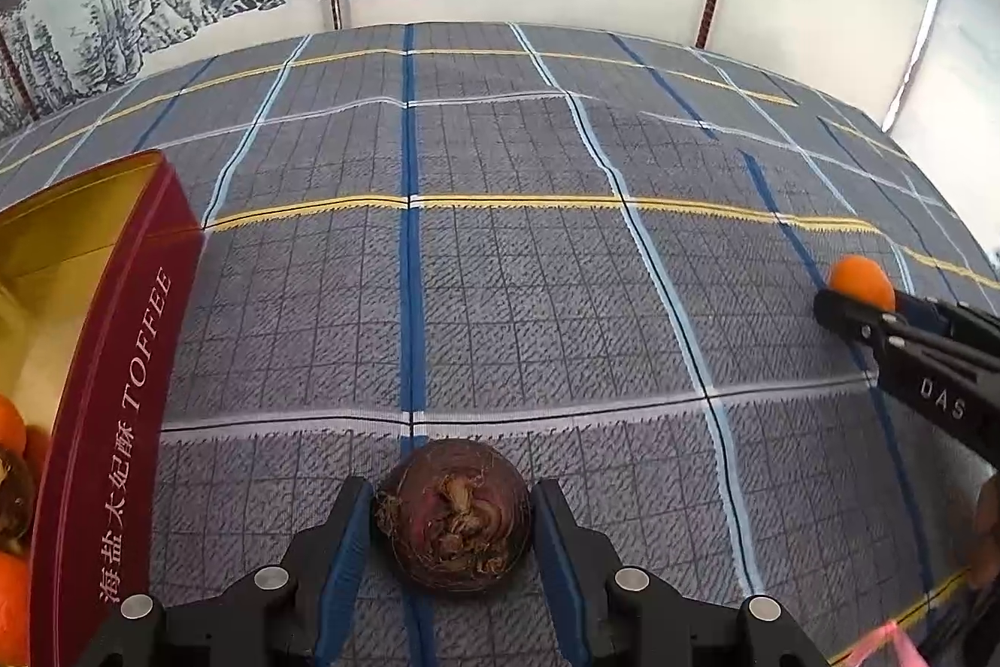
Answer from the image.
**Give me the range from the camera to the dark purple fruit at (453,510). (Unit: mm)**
104 millimeters

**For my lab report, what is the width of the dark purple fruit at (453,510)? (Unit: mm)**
37 millimeters

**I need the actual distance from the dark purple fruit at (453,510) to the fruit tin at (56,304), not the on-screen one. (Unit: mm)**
227 millimeters

